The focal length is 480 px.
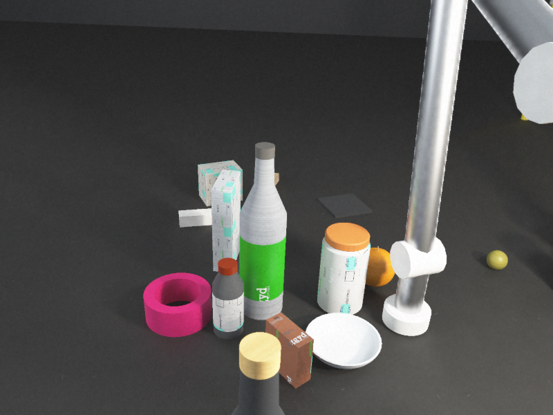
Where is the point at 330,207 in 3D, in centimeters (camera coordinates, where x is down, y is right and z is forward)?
(-0.1, 13.3, 120.2)

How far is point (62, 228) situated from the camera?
1.076 metres

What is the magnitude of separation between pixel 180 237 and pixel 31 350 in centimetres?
38.8

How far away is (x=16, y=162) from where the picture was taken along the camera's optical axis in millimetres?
1401

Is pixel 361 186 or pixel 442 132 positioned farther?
pixel 361 186

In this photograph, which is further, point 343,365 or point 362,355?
point 362,355

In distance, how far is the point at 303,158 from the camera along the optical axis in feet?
4.957

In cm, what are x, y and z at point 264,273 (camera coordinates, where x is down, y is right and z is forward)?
(10.7, -2.0, 78.4)

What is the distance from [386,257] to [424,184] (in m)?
0.226

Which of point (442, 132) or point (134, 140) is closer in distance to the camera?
point (442, 132)

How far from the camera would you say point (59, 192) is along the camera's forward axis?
1.235 metres

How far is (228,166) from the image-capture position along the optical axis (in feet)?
3.962

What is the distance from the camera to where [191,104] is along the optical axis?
200.4cm

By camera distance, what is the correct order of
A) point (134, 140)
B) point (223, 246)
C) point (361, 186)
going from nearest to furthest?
point (223, 246) → point (361, 186) → point (134, 140)

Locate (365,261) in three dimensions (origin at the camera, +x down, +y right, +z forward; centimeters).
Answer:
(8.8, 14.7, 80.0)

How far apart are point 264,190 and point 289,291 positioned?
24.8 centimetres

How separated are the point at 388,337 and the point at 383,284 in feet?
0.412

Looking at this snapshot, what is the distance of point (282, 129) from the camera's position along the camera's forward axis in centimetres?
175.4

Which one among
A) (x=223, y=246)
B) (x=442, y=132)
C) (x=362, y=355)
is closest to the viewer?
(x=442, y=132)

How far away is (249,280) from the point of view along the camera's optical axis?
0.797m

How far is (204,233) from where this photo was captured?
1079mm

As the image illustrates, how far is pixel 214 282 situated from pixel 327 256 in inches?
7.47

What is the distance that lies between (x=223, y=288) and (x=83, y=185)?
0.713 metres
